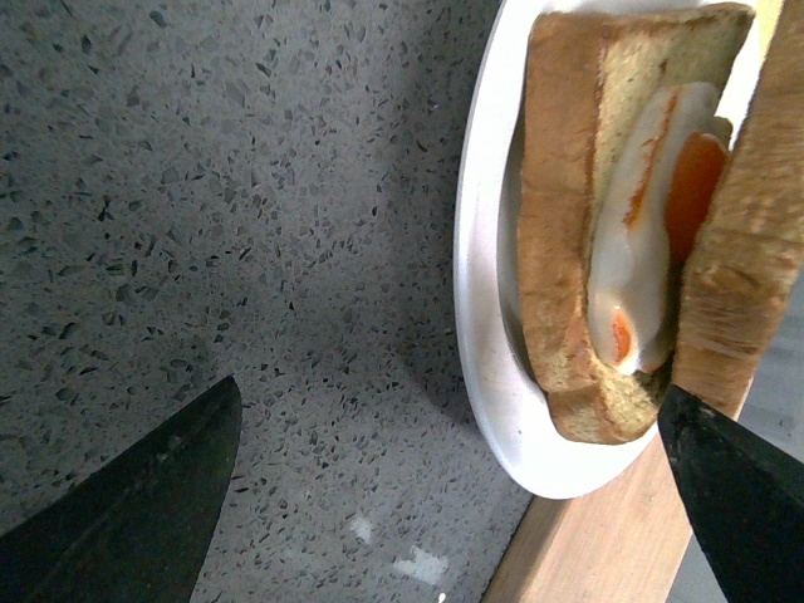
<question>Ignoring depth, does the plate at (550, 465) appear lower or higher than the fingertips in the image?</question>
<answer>In the image, the plate at (550, 465) appears lower than the fingertips.</answer>
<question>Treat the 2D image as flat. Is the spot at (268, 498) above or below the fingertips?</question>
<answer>In the 2D image, the spot at (268, 498) is below the fingertips.</answer>
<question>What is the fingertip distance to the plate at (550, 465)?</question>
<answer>Around 7.4 cm to the plate at (550, 465).</answer>
